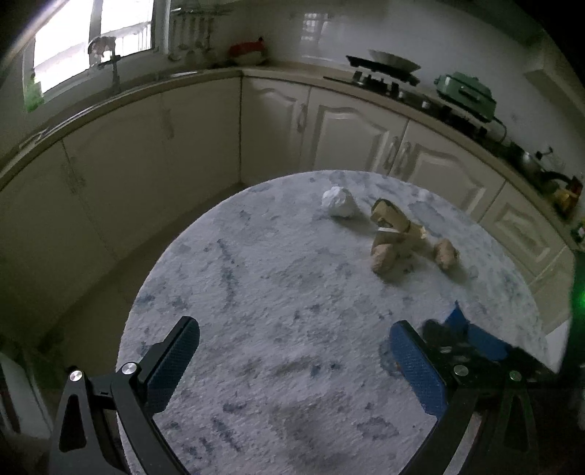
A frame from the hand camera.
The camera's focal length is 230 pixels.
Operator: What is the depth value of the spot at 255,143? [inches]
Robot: 42.9 inches
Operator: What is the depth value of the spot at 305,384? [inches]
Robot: 5.7 inches
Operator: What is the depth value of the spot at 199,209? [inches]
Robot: 46.6 inches
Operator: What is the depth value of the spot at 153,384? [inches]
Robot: 2.4 inches
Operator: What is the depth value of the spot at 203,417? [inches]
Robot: 4.7 inches
